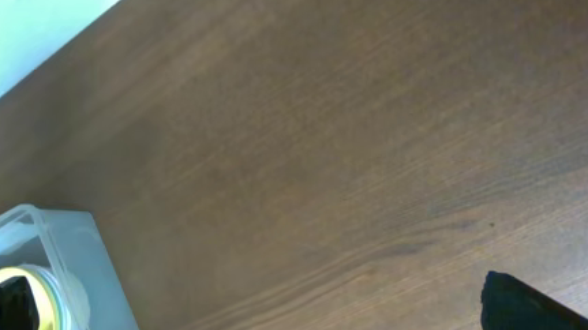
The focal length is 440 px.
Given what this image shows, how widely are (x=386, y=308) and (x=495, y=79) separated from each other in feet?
0.754

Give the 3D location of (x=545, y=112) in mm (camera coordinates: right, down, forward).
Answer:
(214, -46, 399)

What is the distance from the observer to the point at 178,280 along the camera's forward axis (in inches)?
19.06

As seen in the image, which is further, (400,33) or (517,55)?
(400,33)

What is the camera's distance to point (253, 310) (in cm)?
46.0

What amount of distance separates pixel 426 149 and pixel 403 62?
87mm

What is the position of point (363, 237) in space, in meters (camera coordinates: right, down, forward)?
(0.065, 0.069, 0.434)

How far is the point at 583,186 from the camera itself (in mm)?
389

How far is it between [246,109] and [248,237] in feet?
0.446

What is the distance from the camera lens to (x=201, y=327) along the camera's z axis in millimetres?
473

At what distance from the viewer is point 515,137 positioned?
0.404 meters

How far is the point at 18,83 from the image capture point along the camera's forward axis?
567 mm

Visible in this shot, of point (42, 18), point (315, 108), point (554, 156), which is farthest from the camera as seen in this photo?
point (42, 18)

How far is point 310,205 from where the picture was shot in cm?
44.9

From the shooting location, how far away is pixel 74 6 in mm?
501

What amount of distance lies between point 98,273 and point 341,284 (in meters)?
0.264

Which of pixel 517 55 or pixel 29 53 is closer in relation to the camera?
pixel 517 55

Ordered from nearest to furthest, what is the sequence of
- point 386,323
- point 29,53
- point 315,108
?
point 386,323
point 315,108
point 29,53

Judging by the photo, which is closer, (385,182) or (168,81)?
(385,182)

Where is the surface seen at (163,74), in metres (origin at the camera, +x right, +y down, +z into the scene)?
(-0.155, -0.107, 0.505)

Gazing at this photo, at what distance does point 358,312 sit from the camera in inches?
17.00

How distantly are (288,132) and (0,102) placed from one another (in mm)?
423

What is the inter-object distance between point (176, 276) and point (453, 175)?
30.3cm
